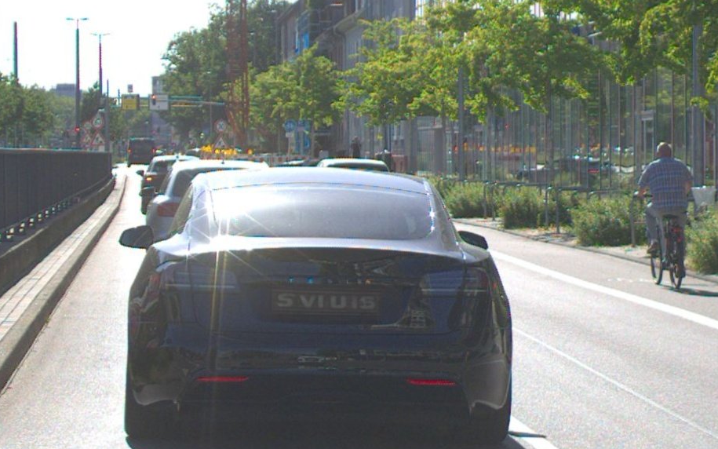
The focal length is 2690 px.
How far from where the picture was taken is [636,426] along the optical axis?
15.9 meters

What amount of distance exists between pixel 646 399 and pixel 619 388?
665 mm

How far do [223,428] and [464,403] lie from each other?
1156 millimetres

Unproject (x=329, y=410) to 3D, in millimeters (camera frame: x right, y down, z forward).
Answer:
(-134, 863, 12571)

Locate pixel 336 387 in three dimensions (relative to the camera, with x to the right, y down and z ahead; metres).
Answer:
(-0.10, 0.74, 12.30)

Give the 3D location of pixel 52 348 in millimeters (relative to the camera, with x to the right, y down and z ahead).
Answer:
(-2326, 939, 20452)

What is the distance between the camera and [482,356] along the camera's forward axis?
1267 centimetres

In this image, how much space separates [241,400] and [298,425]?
31 centimetres

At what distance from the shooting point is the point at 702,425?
16193mm

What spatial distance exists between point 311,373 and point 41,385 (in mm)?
5770

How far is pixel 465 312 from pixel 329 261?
0.75m

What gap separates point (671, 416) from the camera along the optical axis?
16.5 m

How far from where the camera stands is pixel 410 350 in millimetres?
12719

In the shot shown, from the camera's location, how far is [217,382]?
40.8 ft

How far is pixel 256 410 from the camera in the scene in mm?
12590

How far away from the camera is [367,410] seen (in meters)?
12.6

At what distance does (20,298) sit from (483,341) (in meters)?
12.8

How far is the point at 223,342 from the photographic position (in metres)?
12.6
